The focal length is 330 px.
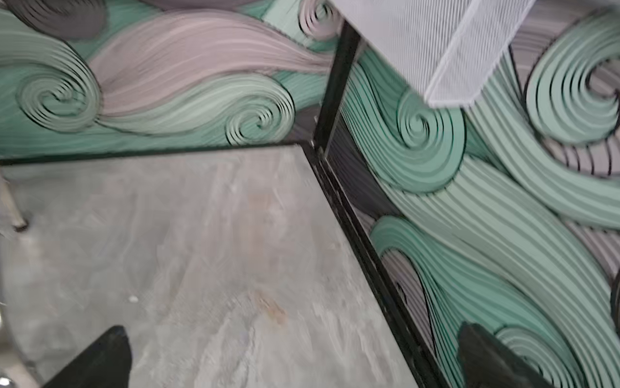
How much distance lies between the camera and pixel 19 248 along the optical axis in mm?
414

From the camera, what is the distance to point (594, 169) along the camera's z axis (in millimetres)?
304

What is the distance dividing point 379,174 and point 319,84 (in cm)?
21.3

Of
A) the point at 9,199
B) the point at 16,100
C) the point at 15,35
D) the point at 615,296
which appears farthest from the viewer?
the point at 16,100

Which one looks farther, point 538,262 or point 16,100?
point 16,100

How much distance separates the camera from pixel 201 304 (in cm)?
42.4

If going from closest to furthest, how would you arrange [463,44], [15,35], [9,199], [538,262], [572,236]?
[463,44]
[572,236]
[538,262]
[9,199]
[15,35]

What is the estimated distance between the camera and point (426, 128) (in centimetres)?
46.7

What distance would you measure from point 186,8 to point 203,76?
112 mm

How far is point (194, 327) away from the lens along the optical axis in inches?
16.01

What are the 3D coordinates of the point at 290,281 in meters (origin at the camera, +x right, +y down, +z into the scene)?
(-0.028, 0.111, 0.475)

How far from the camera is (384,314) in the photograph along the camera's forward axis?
0.482 meters

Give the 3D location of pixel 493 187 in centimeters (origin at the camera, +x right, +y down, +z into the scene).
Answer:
(21.0, -1.0, 39.5)

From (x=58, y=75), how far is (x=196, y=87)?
20.7cm

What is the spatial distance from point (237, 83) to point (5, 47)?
0.337 metres

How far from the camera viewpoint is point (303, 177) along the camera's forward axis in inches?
24.52

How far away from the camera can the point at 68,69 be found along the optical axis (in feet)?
1.542

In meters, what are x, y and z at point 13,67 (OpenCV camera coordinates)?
(-0.434, -0.173, 0.443)

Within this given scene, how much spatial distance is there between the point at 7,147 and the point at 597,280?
792 mm

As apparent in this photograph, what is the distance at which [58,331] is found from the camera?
0.369m

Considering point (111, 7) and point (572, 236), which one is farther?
point (111, 7)

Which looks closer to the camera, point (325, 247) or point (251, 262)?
point (251, 262)

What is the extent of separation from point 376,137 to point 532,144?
0.254 metres
